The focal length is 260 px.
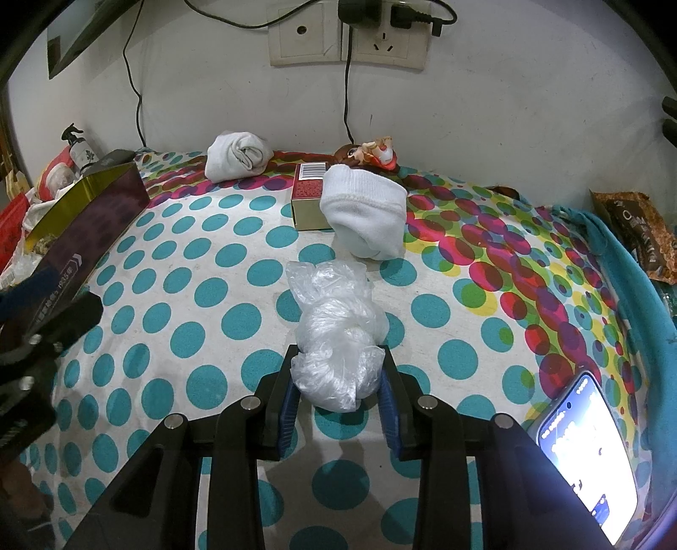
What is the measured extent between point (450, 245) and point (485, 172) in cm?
14.1

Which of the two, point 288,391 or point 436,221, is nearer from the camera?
point 288,391

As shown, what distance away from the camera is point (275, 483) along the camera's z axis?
8.8 centimetres

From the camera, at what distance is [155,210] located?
0.222 metres

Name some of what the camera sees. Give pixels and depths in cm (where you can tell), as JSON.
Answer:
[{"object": "rolled white sock", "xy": [237, 155], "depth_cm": 21.4}, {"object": "lit phone", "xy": [593, 449]}, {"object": "knotted clear plastic bag", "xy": [334, 334]}, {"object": "small red carton", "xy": [309, 197], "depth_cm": 17.1}, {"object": "small figurine", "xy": [368, 150], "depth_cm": 19.3}]

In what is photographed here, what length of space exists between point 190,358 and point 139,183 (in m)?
0.219

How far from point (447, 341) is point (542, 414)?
7.4cm

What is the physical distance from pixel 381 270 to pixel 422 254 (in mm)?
35

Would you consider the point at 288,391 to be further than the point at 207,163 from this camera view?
No

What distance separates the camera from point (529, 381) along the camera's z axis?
11.4cm

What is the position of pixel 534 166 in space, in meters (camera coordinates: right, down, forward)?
(0.221, -0.137, 0.208)

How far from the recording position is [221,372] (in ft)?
0.399

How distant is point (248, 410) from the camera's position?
7.3cm

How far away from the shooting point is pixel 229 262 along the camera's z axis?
0.171 metres

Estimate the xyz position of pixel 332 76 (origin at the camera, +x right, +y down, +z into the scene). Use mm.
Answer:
(-6, -225, 210)

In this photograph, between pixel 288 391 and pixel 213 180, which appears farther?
pixel 213 180

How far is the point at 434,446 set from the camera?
2.26 inches

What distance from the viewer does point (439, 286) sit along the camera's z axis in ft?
0.519
